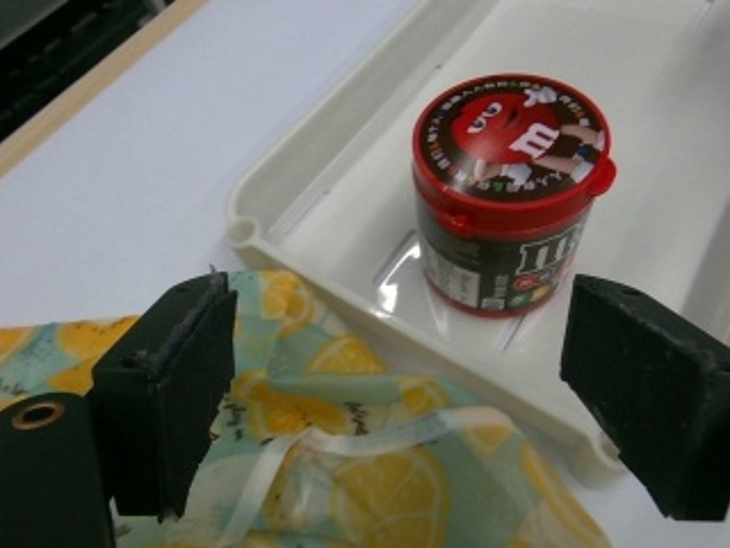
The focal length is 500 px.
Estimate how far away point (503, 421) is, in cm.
15.1
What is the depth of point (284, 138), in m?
0.244
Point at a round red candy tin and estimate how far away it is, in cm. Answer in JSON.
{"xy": [512, 135], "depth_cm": 16.1}
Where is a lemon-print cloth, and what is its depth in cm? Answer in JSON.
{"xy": [363, 457], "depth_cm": 16.5}
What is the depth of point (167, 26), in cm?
40.6
